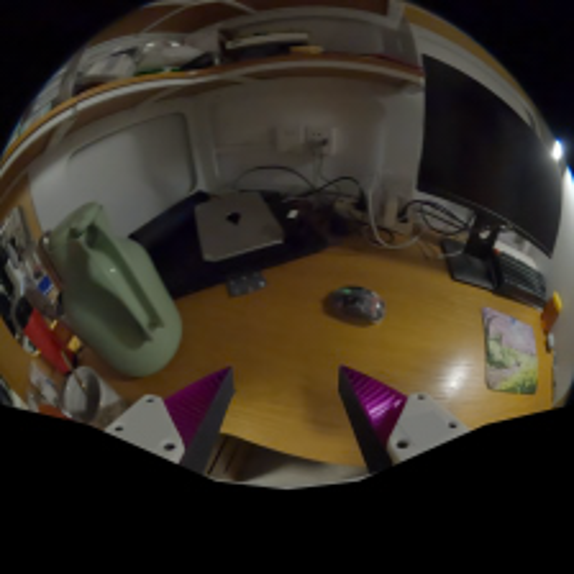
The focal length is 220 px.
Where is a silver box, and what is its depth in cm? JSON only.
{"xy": [242, 224], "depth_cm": 51.4}
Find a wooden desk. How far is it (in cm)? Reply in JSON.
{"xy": [283, 347], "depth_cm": 34.9}
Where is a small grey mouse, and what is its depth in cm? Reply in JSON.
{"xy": [354, 303], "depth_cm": 36.9}
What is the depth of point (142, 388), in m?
0.287
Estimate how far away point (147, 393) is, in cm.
28.2
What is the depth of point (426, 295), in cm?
41.1
